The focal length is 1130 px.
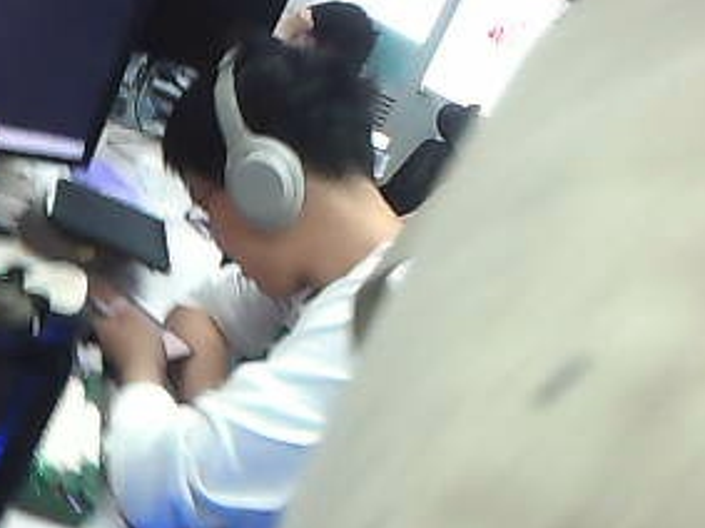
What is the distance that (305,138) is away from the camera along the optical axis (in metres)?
1.21

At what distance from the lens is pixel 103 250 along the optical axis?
1.62 m

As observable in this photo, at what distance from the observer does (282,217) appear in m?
1.21

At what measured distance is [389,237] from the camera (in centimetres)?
123.7

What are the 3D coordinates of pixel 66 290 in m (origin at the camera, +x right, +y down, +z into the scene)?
(-0.201, 0.018, 0.791)

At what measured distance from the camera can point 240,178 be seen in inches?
47.20

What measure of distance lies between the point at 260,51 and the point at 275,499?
0.48 metres

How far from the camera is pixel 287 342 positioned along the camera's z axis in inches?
42.59

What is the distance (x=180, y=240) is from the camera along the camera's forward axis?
1965 mm

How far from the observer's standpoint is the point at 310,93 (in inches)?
47.95

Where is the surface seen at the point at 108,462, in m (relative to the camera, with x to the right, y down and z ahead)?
(-0.231, 0.188, 1.065)

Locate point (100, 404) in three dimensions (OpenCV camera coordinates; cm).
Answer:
(-26.3, 14.8, 117.7)

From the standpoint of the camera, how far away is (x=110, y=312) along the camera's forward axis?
4.409 feet
